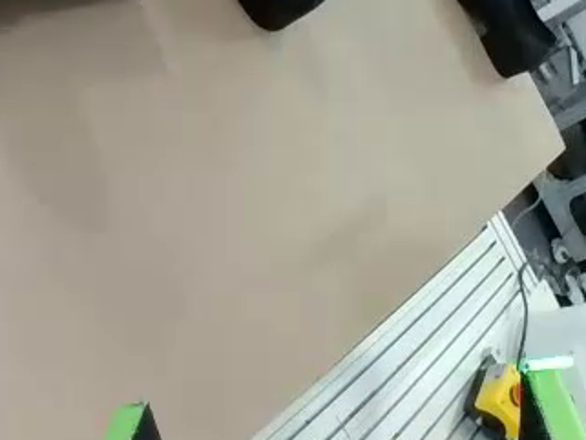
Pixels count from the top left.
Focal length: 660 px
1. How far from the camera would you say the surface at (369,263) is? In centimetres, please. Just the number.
62.6
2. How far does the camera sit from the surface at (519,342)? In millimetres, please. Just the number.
982
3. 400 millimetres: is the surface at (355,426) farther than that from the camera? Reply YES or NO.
YES.
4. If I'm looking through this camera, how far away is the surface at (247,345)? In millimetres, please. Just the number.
506
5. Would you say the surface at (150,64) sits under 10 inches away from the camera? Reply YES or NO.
NO.
